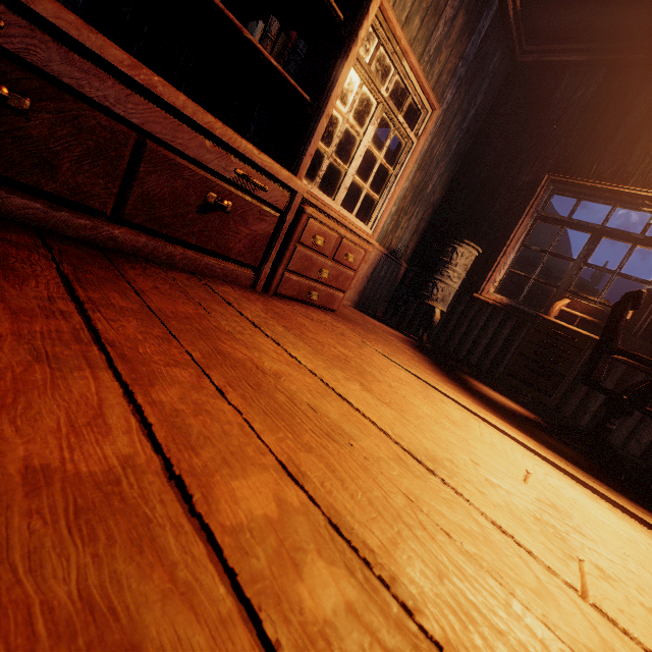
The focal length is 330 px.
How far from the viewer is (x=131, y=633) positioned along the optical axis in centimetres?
33

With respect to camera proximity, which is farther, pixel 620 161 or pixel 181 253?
pixel 620 161

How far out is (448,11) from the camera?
3.19 metres

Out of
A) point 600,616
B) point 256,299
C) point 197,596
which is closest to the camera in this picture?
point 197,596

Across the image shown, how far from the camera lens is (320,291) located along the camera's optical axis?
9.11 ft

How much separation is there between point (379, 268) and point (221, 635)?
4.23 metres

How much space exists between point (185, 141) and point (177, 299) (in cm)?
85

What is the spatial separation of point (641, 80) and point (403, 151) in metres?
2.62

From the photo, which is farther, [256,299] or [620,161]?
[620,161]

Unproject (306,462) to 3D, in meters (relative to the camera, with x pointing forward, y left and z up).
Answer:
(0.73, 0.04, -0.30)

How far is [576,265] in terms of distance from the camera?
12.0ft

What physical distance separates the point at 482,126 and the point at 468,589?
17.7ft

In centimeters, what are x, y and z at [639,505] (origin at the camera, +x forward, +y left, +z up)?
(160, -154, -88)

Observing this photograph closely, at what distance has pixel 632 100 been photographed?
3.55 meters

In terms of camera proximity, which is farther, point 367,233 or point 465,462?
point 367,233

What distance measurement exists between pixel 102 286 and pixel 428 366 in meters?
2.33

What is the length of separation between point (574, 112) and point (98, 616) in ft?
18.1

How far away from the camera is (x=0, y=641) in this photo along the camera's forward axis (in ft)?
0.94

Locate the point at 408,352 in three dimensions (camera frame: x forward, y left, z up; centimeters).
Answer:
(288, -72, -24)

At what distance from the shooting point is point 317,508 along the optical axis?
612 millimetres

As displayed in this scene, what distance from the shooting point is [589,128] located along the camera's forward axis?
148 inches

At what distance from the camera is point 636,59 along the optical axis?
11.5 feet

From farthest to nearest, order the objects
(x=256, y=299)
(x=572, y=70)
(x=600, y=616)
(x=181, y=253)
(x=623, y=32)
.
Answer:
(x=572, y=70) → (x=623, y=32) → (x=256, y=299) → (x=181, y=253) → (x=600, y=616)
